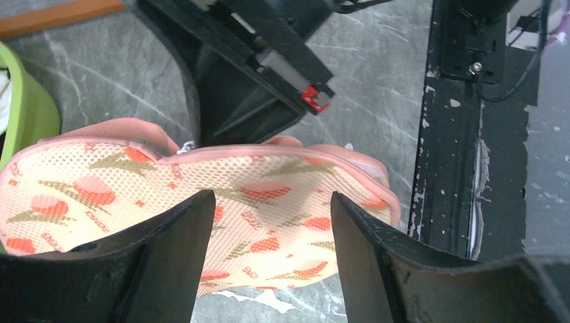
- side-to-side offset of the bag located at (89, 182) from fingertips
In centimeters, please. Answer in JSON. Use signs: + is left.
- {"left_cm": 11.6}
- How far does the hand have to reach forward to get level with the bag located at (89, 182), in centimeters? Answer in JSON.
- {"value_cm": 2.3}
